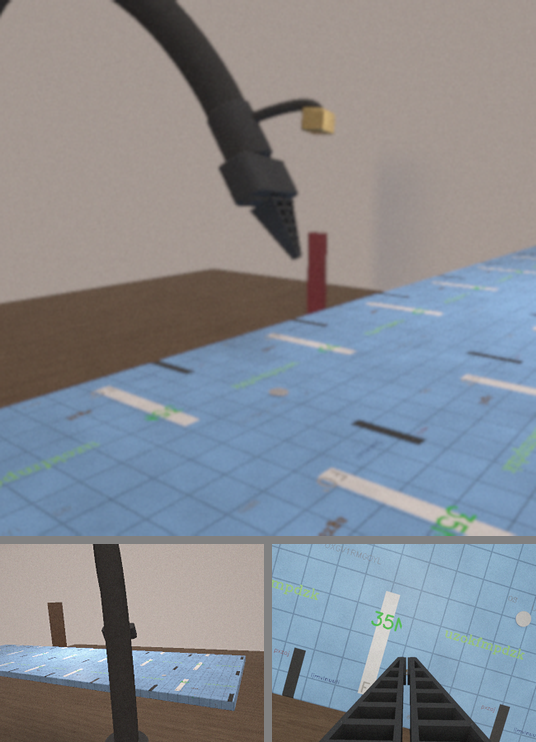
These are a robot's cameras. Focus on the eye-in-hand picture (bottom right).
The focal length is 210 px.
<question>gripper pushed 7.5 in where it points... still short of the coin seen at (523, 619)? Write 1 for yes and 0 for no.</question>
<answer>0</answer>
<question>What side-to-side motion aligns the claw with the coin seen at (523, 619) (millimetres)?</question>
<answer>right: 136</answer>
